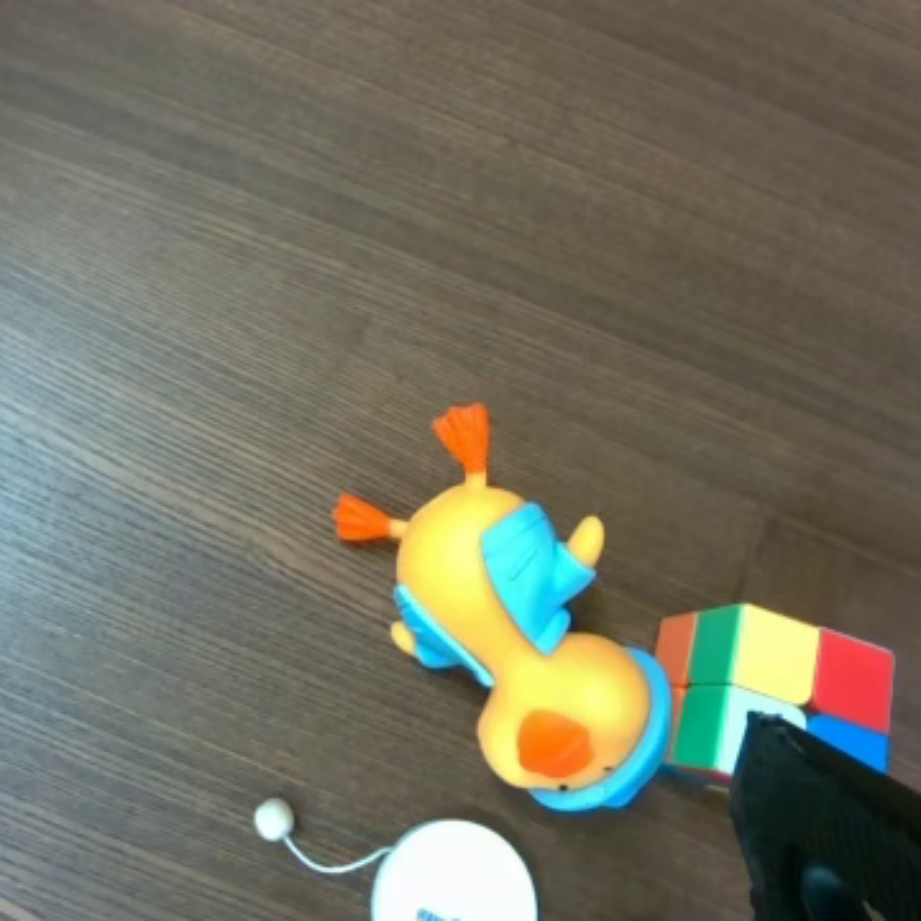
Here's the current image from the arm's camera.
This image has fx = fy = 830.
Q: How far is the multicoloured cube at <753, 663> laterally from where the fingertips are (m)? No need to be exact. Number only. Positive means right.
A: 0.12
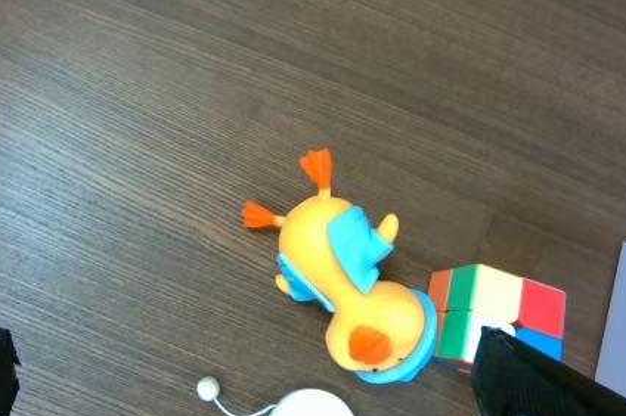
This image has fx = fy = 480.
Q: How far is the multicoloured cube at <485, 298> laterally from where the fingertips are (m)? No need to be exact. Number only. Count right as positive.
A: 0.12
